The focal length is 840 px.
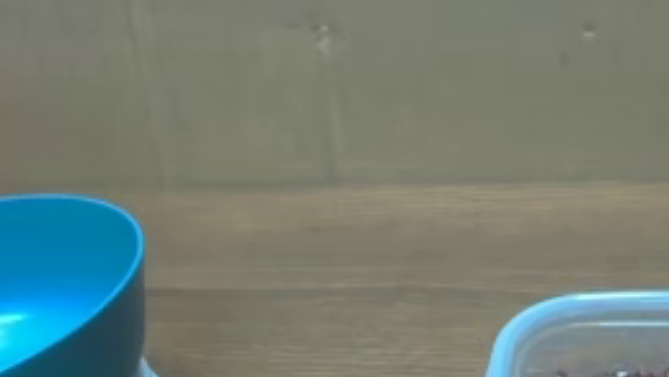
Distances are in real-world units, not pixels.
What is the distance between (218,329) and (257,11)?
0.26 m

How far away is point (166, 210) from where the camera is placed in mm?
662

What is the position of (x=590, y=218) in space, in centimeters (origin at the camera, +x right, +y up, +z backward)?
(17.6, -2.0, -56.0)

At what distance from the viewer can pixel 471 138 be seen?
62.9 cm

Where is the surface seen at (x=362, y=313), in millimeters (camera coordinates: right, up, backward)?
(18, -73, -488)

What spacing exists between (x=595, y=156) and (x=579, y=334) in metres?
0.30

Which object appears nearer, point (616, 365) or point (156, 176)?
point (616, 365)

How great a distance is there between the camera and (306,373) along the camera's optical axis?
441 millimetres

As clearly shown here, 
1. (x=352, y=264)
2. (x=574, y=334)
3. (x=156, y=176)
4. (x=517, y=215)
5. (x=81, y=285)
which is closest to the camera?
(x=574, y=334)

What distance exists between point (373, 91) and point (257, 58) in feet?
0.30

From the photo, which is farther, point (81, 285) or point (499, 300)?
point (499, 300)

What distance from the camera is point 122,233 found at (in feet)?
1.27

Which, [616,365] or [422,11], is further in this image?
[422,11]

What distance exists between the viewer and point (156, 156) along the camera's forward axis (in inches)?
27.65

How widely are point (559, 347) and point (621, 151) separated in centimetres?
31.0

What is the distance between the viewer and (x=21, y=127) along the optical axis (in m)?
0.72

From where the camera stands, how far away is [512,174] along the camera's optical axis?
2.073 feet

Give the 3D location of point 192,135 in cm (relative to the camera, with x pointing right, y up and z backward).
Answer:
(-11.1, 4.2, -68.7)

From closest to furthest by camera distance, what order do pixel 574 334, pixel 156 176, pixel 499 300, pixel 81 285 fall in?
pixel 574 334 < pixel 81 285 < pixel 499 300 < pixel 156 176

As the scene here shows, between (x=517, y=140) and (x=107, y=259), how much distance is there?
0.34 metres

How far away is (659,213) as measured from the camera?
556 mm

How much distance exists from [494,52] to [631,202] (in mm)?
146

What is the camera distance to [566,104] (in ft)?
1.97
